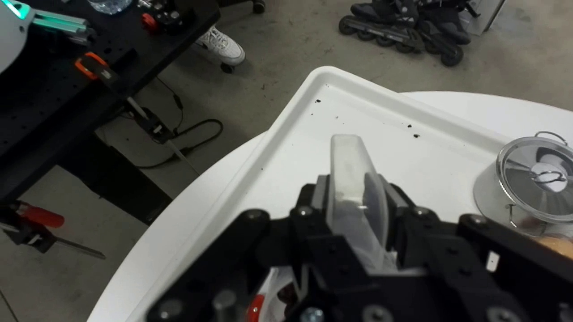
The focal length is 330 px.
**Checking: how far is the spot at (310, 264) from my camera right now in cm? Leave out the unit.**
9.7

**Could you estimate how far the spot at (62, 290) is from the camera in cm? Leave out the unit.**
123.0

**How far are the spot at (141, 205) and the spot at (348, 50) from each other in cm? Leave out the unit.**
133.8

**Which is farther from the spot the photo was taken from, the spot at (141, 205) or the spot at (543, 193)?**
spot at (141, 205)

